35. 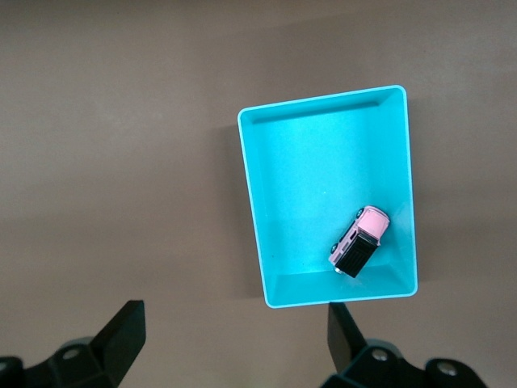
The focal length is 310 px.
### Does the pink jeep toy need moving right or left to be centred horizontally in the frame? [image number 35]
Left.

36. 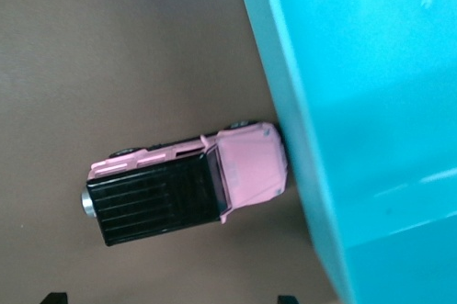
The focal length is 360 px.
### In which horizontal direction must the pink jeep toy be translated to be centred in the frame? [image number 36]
Right.

